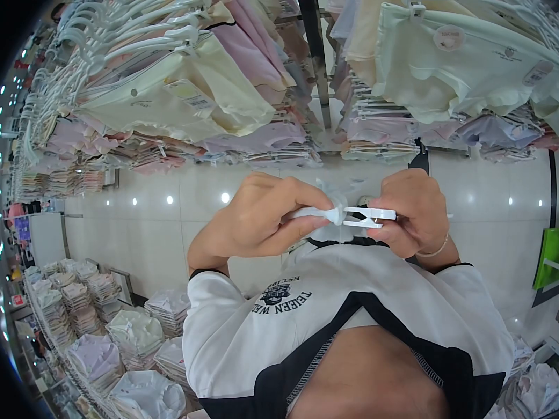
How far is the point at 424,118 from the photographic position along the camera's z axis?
0.854 feet

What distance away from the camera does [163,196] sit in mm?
1542

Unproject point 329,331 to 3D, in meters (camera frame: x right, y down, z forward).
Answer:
(0.045, 0.117, 0.178)

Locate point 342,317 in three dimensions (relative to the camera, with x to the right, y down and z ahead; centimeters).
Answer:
(6.0, 10.8, 18.7)

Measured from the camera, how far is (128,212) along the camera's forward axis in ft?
5.654

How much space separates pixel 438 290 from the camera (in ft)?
0.630

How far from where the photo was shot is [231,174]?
156.7 cm

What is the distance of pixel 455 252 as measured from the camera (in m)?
0.242

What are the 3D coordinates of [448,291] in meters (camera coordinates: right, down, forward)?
(0.201, 0.101, 0.185)

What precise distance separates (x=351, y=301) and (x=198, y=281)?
200 millimetres

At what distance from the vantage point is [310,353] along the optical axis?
0.160m

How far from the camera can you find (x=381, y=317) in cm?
17.2

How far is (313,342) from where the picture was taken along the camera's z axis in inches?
6.71
